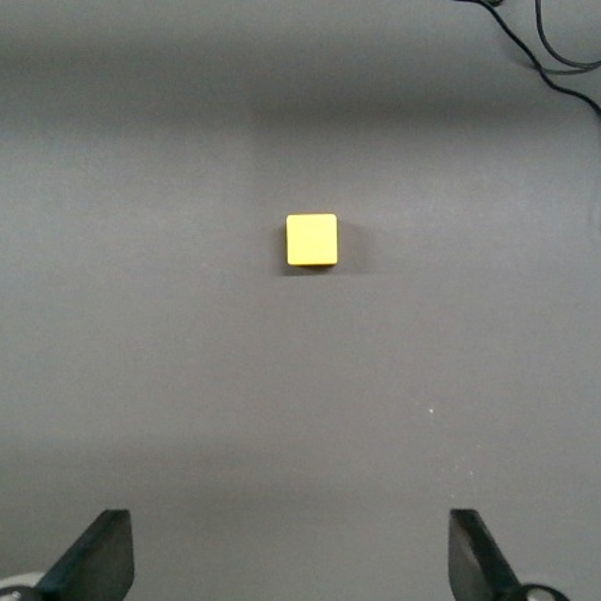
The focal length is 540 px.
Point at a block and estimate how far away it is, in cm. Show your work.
Location: (313, 238)
Opposite edges: (285, 240), (338, 240)
Span in the image = 338 - 285 = 53 px
True span ≈ 5.3 cm
Depth = focal length · true span / span in the image = 540 · 5.3 / 53 = 54.0 cm
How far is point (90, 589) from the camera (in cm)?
12.5
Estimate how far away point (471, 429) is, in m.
0.605
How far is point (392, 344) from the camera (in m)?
0.601
